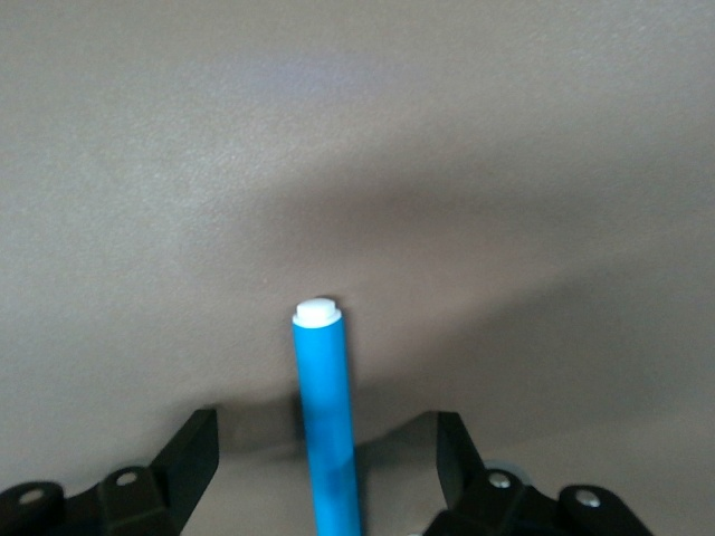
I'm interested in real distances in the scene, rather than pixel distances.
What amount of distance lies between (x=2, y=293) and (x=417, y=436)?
149 mm

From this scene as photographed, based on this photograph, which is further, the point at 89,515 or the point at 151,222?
the point at 151,222

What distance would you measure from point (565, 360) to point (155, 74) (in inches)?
6.37

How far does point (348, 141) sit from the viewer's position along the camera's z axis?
0.134 m

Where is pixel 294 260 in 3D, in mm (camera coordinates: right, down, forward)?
(-22, -3, 142)

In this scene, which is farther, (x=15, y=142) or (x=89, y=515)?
(x=15, y=142)

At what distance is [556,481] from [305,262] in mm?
121

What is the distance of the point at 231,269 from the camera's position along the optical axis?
0.142m

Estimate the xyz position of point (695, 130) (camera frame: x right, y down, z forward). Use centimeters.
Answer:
(10.5, -4.4, 13.4)

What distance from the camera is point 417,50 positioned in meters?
0.130

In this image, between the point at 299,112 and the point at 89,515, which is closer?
the point at 89,515

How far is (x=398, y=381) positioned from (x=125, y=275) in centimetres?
9.8

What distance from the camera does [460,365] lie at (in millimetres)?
148

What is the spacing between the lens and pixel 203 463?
0.139m

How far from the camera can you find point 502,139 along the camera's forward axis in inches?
5.29

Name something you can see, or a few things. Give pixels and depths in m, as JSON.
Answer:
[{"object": "blue marker", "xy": [329, 418], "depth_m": 0.141}]

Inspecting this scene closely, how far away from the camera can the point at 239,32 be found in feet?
0.422

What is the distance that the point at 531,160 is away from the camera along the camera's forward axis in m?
0.135
